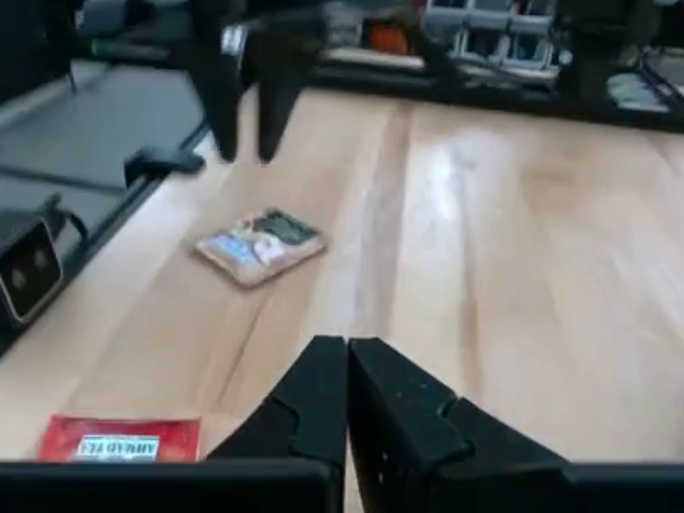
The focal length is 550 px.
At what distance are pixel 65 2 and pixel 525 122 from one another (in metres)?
0.525

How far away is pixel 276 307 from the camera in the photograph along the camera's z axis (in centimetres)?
30.7

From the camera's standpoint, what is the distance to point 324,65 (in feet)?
2.071

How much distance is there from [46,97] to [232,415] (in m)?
3.045

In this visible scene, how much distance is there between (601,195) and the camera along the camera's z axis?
1.509 feet

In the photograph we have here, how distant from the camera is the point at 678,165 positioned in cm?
52.4

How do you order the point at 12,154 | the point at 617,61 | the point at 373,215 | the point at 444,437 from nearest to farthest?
the point at 444,437, the point at 373,215, the point at 617,61, the point at 12,154

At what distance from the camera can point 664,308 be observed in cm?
34.2

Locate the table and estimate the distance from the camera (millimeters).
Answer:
(322, 312), 308 millimeters

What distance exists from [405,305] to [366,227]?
8.3 centimetres

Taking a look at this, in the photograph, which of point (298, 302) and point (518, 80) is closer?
point (298, 302)

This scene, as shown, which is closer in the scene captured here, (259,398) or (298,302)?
(259,398)

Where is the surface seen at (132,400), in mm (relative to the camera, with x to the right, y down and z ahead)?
(-95, 65, 243)

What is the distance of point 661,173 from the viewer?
0.504m

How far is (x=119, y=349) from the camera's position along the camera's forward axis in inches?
10.52

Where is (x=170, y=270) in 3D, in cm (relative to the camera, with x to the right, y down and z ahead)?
(-10.4, 0.8, 32.6)

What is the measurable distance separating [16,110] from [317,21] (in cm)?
284.6

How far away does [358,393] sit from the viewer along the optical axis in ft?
0.289
